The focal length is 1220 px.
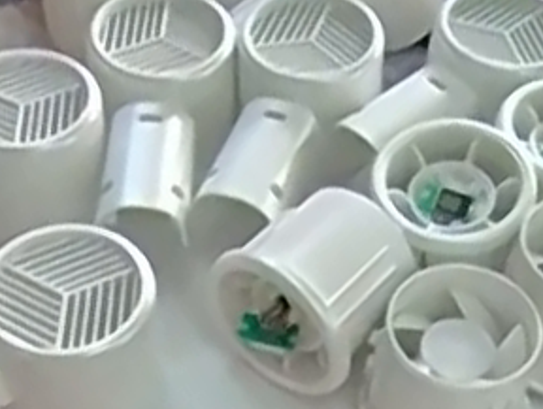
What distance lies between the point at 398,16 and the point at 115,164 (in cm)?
14.5

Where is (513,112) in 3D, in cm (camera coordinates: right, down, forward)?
(9.1, -3.5, 45.8)

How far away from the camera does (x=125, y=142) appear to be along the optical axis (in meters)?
0.451

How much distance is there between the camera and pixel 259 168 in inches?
17.85

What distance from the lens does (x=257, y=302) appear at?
422 mm

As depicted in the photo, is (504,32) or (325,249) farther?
(504,32)

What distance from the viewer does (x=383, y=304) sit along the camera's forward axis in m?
0.403

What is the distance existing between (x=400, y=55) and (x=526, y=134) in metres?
0.083

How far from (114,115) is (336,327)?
0.407 feet

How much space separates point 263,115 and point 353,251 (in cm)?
8.0

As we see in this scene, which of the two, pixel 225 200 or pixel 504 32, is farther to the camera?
pixel 504 32

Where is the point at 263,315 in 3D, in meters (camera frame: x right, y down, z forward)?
(-0.003, 0.039, 0.423)

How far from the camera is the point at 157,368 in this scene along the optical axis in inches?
16.92

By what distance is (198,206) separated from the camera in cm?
44.3

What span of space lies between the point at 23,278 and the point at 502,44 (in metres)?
0.216

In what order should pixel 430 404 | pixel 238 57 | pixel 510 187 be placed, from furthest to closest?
pixel 238 57, pixel 510 187, pixel 430 404

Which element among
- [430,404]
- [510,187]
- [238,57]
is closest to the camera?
[430,404]

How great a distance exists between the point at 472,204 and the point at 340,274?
0.061m

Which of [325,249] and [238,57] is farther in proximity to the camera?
[238,57]

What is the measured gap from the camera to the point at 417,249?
0.414 meters

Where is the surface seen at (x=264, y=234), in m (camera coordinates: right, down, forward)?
(-0.002, 0.010, 0.421)

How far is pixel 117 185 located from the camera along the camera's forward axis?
0.434m

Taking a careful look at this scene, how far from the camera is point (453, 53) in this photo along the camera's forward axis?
1.598ft
